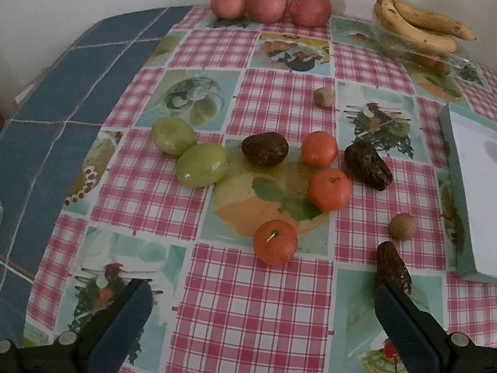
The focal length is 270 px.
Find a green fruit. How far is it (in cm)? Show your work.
Pixel: (172, 134)
Opposite edges: (156, 146), (188, 123)
Size in pixels = √((188 - 156)² + (146 - 123)²) = 39 px
Physical size ≈ 4.0 cm
Distance = focal length × physical size / size in pixels = 270 × 4.0 / 39 = 27.7 cm
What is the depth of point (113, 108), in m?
0.319
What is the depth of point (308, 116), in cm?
30.5
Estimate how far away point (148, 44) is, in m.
0.397
